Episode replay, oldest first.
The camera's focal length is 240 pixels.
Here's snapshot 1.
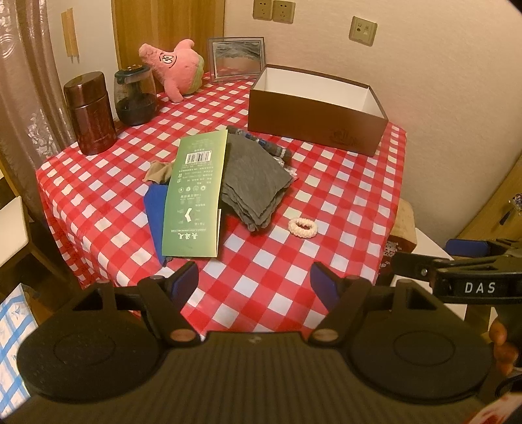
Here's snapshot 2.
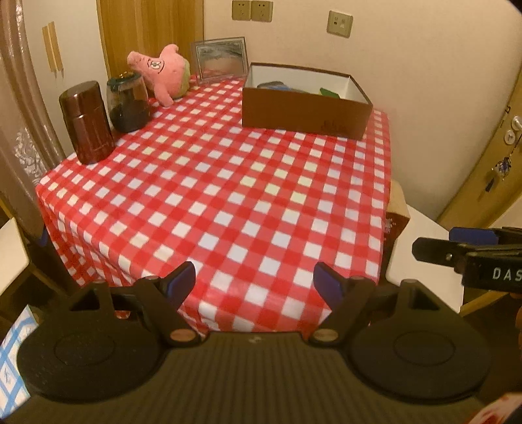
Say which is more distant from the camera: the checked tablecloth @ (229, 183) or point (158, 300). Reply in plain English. Farther: the checked tablecloth @ (229, 183)
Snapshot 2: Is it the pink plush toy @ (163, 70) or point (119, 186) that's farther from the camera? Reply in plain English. The pink plush toy @ (163, 70) lies farther out.
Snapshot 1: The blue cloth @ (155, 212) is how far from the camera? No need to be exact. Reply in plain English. Somewhere near 380 millimetres.
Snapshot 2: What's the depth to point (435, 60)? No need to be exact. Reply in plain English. Somewhere near 543 millimetres.
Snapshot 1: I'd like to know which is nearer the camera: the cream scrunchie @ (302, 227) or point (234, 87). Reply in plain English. It's the cream scrunchie @ (302, 227).
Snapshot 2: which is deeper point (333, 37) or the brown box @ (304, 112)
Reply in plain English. Farther: point (333, 37)
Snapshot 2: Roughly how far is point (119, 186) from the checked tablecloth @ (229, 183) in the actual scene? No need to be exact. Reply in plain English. Around 240 millimetres, point to point.
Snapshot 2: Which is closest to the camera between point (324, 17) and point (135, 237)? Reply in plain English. Point (135, 237) is the nearer one.
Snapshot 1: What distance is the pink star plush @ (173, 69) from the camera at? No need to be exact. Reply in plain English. Roughly 625 millimetres from the viewpoint.
